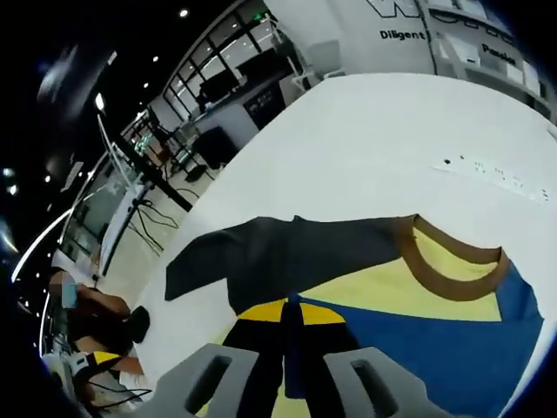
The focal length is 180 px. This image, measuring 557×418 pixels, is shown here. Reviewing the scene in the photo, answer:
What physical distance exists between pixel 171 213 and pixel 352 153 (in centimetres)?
282.7

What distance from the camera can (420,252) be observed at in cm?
14.4

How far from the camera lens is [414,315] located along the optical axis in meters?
0.115

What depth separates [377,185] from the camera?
0.218 m

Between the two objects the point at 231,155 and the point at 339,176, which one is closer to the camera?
the point at 339,176

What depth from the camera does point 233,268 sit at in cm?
23.5

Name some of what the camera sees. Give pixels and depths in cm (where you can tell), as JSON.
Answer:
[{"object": "brown collar", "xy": [452, 261]}, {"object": "white power strip", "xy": [496, 171]}, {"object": "blue sleeve", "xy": [435, 348]}, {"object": "dark grey sleeve", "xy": [279, 256], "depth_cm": 21.3}]

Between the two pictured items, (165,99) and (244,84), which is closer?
(244,84)

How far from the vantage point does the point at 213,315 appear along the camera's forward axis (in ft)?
0.677

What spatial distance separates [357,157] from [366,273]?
0.610ft

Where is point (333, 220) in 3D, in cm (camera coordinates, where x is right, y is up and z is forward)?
(5.4, -0.4, 21.8)

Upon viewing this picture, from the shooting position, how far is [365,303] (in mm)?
144

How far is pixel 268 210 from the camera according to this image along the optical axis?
0.281 meters

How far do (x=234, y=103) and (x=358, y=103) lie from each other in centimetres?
164.0

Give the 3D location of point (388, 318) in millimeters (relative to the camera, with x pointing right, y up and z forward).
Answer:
(86, -87, 125)

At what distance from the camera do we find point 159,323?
236 mm

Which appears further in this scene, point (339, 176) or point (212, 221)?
point (212, 221)

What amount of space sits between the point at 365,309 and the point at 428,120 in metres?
0.360
